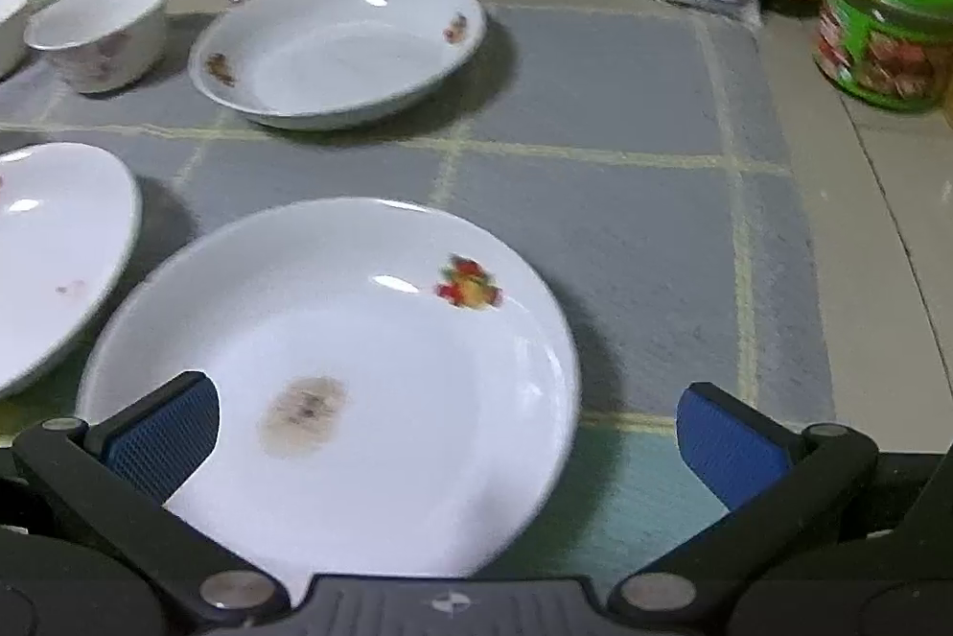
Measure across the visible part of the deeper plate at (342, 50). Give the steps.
Actual span ≈ 17.9 cm
Edges: (193, 85), (486, 15)
Span in pixels = √((486 − 193)² + (85 − 15)²) = 301 px
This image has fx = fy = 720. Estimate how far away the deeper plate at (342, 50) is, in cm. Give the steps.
Distance = focal length × actual span / span in pixels = 720 × 17.9 / 301 = 42.8 cm
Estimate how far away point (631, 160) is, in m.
0.363
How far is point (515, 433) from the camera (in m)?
0.238
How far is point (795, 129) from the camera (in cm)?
37.7
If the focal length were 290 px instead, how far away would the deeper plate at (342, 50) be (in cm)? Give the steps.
Distance = focal length × actual span / span in pixels = 290 × 17.9 / 301 = 17.2 cm
